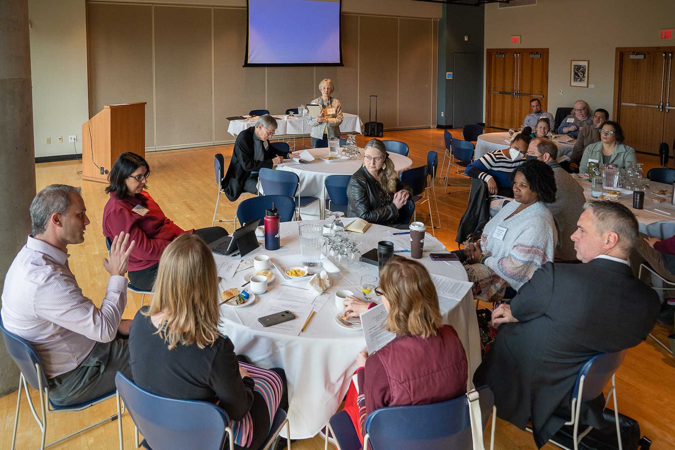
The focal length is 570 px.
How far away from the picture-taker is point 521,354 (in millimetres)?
2709

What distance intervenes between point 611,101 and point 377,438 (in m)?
12.7

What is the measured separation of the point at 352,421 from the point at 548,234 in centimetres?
173

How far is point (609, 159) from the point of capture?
6289 mm

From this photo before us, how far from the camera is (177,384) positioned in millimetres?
2025

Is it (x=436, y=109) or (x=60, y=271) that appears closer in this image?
(x=60, y=271)

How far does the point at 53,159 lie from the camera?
36.3 ft

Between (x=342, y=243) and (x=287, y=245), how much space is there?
451 millimetres

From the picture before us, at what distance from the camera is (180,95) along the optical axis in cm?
1248

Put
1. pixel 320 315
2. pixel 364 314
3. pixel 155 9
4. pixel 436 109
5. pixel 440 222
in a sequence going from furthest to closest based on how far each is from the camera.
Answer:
pixel 436 109, pixel 155 9, pixel 440 222, pixel 320 315, pixel 364 314

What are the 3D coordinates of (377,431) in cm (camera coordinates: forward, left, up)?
(197, -14, -71)

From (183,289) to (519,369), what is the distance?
5.33ft

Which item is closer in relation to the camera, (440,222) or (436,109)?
(440,222)

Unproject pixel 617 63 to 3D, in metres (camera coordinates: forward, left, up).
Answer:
(12.42, -6.06, 3.50)

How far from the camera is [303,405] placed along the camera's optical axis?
8.79 ft

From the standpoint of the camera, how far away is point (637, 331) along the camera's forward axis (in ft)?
8.04

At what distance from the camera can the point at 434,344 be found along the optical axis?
204 cm

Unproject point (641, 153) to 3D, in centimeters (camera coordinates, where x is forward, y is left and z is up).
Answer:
(1234, -652, 153)

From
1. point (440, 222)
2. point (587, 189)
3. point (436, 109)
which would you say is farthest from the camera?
point (436, 109)

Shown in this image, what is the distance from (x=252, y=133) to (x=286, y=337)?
4338 mm

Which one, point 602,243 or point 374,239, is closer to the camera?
point 602,243

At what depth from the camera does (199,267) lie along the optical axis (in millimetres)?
2082

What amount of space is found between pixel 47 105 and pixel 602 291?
35.6 feet
